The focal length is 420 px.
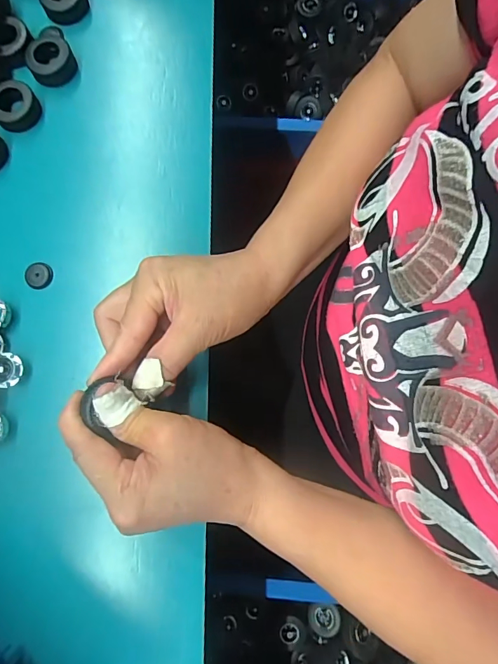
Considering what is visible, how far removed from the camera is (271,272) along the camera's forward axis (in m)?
0.27

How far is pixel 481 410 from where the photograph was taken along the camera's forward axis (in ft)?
0.61

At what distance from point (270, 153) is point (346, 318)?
0.35 meters

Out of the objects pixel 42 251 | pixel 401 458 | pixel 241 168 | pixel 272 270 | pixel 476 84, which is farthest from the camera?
pixel 241 168

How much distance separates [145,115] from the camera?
35.2cm

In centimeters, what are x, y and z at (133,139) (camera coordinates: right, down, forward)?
(-9.6, -15.9, 34.7)

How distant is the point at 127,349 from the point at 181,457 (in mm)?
76

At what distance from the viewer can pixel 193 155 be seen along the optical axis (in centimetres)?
33.8

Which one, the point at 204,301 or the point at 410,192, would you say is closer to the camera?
the point at 410,192

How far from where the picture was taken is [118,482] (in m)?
0.22

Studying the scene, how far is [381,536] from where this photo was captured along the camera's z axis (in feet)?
0.79

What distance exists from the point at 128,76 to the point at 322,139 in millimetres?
182

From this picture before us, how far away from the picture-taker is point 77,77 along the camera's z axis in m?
0.36

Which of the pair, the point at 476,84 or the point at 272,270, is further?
the point at 272,270

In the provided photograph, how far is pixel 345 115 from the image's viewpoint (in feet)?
1.01

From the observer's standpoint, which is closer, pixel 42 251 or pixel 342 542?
pixel 342 542

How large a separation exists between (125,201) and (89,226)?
3.5cm

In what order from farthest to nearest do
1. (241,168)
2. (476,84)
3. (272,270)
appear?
(241,168) > (272,270) > (476,84)

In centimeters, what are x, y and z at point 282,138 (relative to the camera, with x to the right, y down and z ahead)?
(4.3, -25.1, 55.3)

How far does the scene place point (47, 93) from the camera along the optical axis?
36.5 centimetres

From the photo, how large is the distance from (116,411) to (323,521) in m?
0.14

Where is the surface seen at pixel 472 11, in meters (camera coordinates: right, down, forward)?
(0.113, -0.162, 0.220)

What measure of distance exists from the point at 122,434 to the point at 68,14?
14.80 inches
